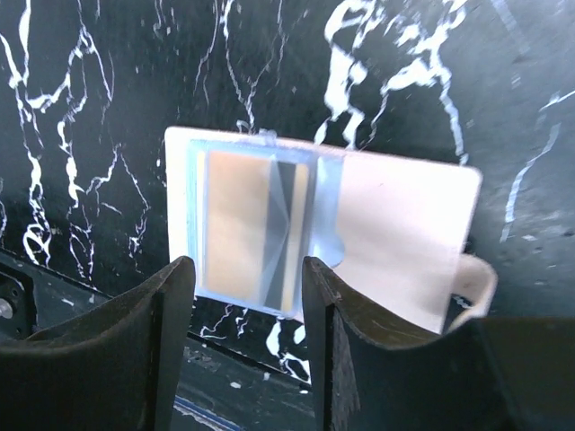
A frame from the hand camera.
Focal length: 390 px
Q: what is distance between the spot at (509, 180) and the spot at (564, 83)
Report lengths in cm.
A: 4.2 cm.
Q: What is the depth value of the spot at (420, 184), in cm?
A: 18.1 cm.
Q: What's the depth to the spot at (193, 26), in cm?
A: 19.5 cm.
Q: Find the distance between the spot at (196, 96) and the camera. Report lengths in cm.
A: 20.7 cm.
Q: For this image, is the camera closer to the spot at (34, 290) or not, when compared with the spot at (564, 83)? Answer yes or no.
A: No.
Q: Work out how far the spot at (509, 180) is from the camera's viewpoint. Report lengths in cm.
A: 17.6 cm.
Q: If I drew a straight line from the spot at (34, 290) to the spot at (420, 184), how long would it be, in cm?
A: 31.0 cm.
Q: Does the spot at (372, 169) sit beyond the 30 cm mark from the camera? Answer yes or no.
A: No.
